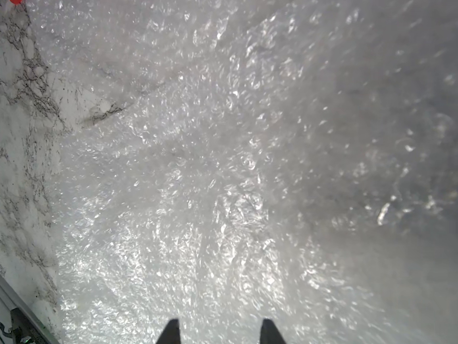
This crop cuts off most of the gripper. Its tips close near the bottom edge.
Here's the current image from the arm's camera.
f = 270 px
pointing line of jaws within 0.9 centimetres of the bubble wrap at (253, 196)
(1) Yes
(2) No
2
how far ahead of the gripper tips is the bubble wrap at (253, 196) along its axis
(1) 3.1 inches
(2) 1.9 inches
1
